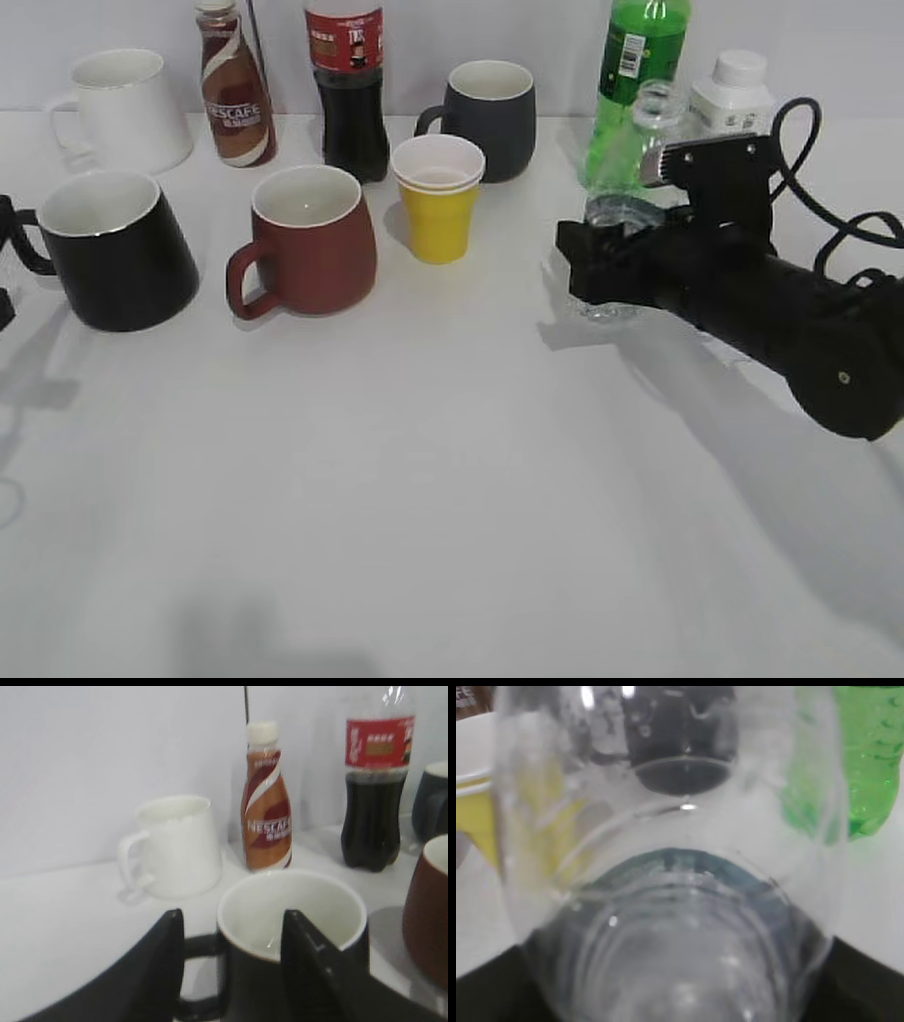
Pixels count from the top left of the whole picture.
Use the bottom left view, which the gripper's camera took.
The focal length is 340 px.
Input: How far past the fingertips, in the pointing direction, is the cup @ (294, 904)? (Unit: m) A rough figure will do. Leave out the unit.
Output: 0.09
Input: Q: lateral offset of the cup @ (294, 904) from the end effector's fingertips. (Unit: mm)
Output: right 41
